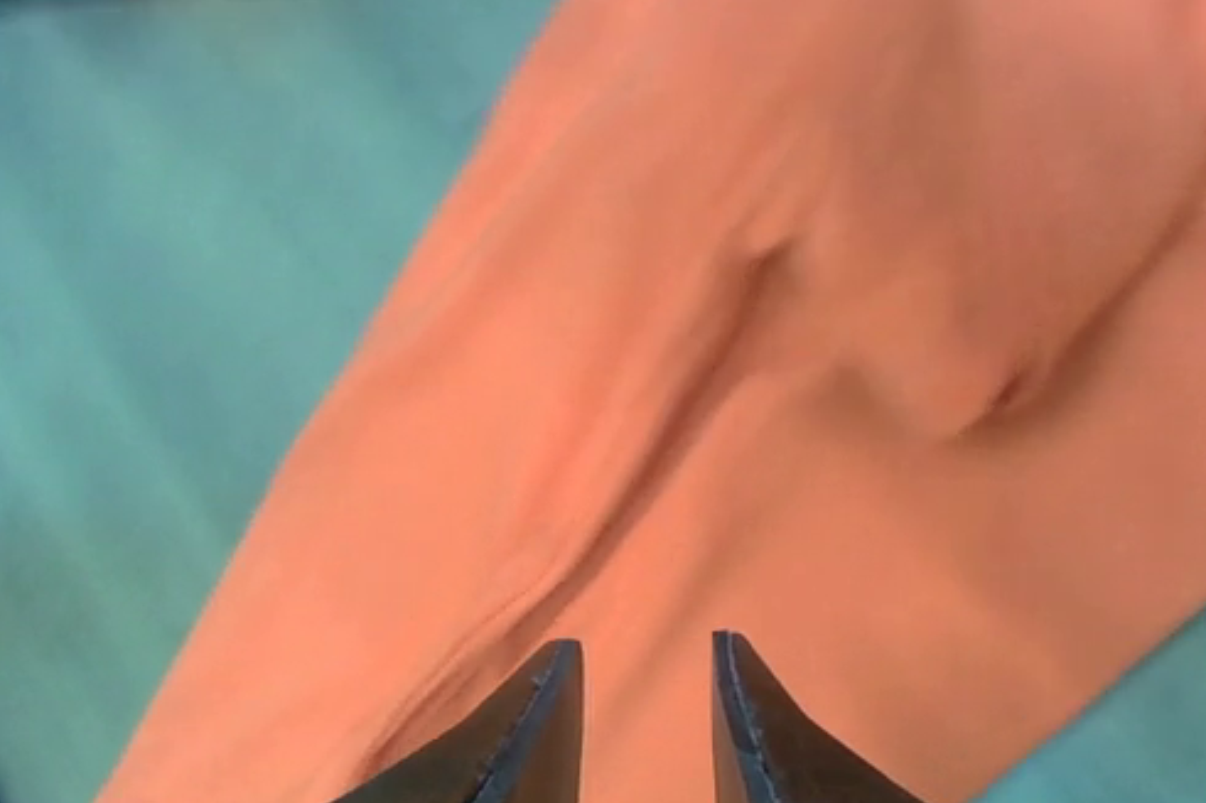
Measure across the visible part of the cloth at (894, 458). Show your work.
Physical size ≈ 21.5 cm
Edges: (453, 191), (1176, 628)
Size in pixels = √((1176 - 453)² + (628 - 191)²) = 845 px
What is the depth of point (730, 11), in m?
0.233
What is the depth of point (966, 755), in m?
0.219
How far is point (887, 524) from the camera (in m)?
0.224
